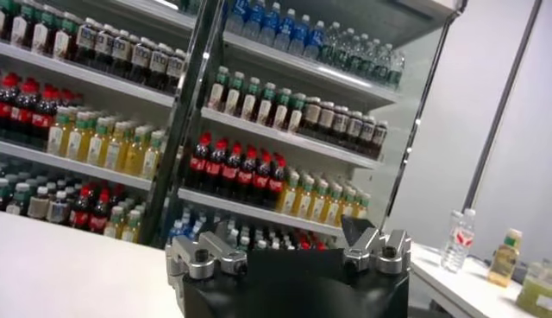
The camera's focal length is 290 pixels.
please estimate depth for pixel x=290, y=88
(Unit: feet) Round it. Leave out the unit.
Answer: 5
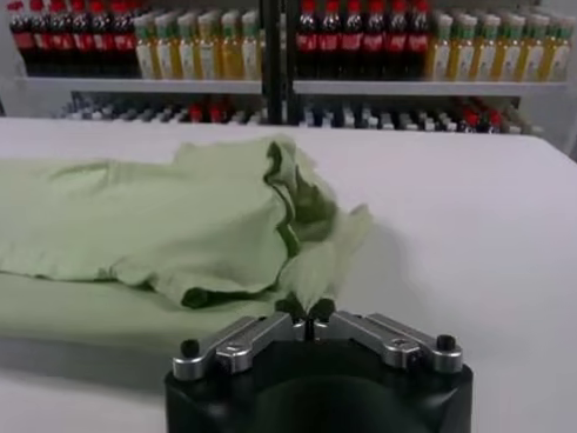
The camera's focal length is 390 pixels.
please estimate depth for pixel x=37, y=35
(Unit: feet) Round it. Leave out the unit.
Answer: 4
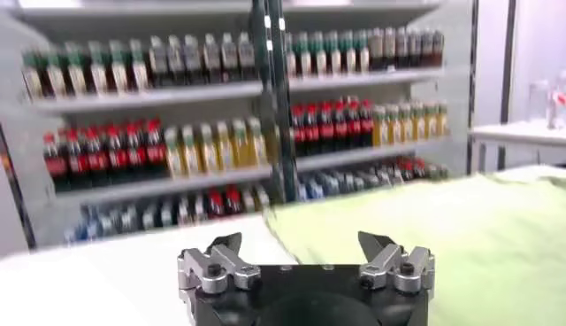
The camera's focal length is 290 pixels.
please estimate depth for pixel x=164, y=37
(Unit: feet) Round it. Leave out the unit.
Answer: 4
